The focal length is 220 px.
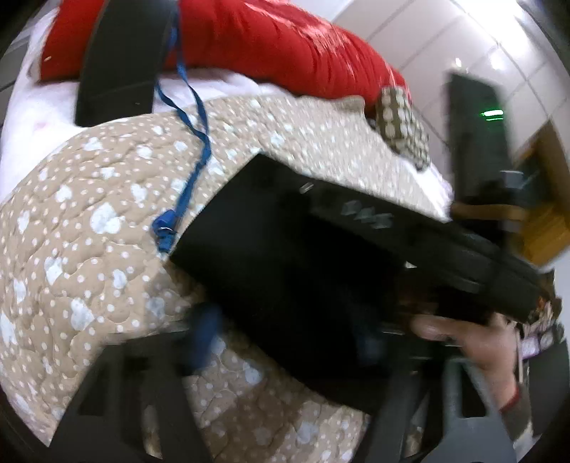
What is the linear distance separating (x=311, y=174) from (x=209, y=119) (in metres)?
0.120

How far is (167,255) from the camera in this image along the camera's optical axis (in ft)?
0.342

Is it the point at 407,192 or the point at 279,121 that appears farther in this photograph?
the point at 407,192

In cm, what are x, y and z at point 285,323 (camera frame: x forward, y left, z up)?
(10.7, -0.2, -4.6)

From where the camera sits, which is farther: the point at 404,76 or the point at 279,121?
the point at 404,76

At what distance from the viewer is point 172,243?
108mm

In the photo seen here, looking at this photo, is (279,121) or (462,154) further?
(279,121)

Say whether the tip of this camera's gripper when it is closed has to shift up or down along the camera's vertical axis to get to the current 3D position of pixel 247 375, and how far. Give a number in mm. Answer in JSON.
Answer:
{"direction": "down", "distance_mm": 41}

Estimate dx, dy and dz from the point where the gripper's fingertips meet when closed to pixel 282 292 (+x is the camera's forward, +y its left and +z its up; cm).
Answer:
(-1.9, -0.1, 0.4)

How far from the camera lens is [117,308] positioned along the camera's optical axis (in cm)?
7.6

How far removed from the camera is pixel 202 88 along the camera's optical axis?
0.221 m

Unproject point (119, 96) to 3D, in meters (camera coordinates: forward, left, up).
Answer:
(0.116, 0.132, 0.112)

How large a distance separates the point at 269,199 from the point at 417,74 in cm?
221.0

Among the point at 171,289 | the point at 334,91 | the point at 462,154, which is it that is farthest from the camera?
the point at 334,91

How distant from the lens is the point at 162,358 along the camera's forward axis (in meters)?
0.063

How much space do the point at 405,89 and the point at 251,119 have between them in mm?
1227

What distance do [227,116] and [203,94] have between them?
6.4 centimetres

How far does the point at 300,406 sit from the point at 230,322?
2.73 inches

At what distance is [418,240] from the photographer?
2.54 inches

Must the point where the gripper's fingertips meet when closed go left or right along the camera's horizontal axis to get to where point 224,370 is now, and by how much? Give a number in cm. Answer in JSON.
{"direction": "left", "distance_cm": 2.9}

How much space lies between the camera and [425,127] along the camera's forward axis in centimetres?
153.4

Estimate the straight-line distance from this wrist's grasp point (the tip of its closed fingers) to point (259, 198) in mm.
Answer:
60

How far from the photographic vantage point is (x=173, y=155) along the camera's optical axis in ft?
0.449

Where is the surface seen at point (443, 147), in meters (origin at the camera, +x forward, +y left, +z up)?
(1.518, -1.504, 0.801)

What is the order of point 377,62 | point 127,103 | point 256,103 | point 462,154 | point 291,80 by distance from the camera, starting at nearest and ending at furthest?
point 462,154 < point 127,103 < point 256,103 < point 291,80 < point 377,62

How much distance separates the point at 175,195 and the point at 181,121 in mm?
81

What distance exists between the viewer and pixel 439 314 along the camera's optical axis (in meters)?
0.073
